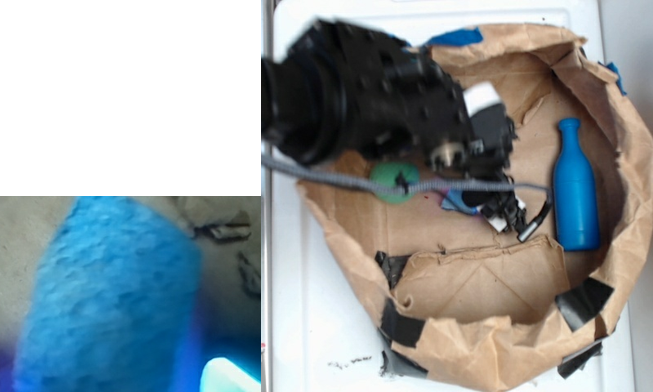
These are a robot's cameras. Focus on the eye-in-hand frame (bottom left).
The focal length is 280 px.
From this vantage point, how far off is the point at (201, 312)?
[1] 97 mm
[2] 137 mm
[3] 68 mm
3
What's the range from the camera to the point at (205, 207)?
[1] 123 mm
[2] 68 mm
[3] 225 mm
[4] 37 mm
2
More than 53 mm between the camera and the point at (47, 242)?
[1] No
[2] Yes
2
Between the point at (201, 312) and the point at (25, 310), what's the distance?
[1] 29 mm
[2] 43 mm
2
